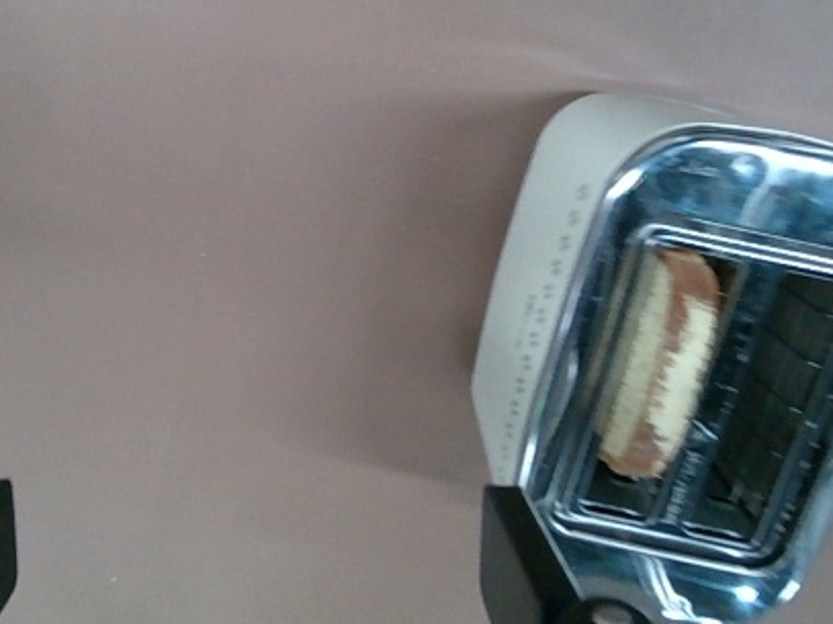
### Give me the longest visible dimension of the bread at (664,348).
4.1 in

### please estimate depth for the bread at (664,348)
13.1 in

